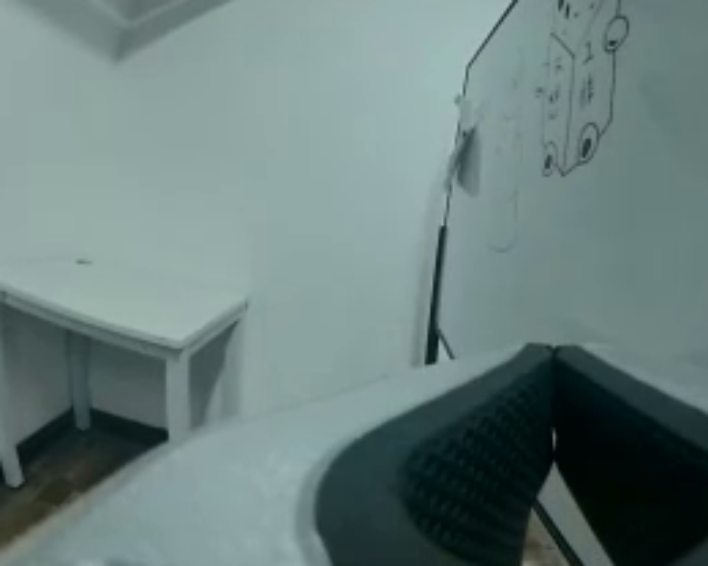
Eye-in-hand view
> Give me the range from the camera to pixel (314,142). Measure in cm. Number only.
178
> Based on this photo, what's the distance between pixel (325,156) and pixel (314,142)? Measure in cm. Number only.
8
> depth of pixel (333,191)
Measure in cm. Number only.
181
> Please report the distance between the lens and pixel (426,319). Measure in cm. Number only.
186
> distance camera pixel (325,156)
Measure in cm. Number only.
179
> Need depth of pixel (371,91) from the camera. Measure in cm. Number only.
172
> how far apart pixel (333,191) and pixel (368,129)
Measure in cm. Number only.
31
